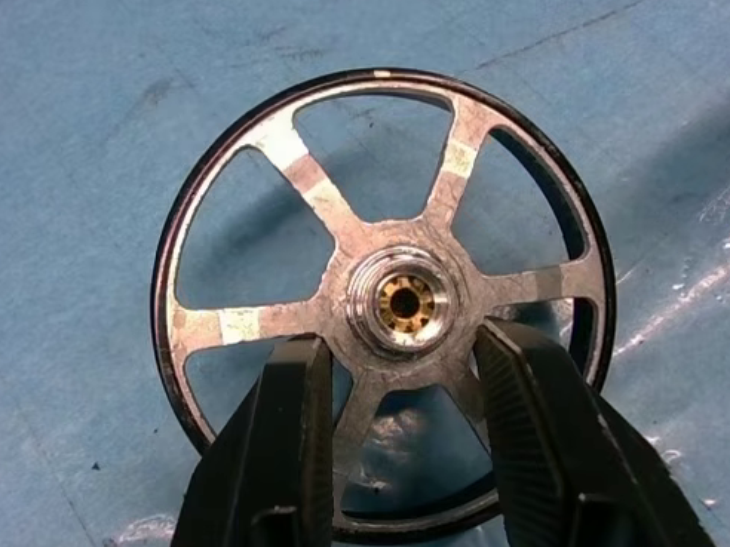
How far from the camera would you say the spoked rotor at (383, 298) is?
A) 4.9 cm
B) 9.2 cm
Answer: B
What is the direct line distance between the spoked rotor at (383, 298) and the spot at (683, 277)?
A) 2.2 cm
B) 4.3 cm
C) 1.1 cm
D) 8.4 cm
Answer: D
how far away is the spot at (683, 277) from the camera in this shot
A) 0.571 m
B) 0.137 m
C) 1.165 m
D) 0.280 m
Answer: B
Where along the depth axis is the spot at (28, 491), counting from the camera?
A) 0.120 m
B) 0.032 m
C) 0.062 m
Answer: A
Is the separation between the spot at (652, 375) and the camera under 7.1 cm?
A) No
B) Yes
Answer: A
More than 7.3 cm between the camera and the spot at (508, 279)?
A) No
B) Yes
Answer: B
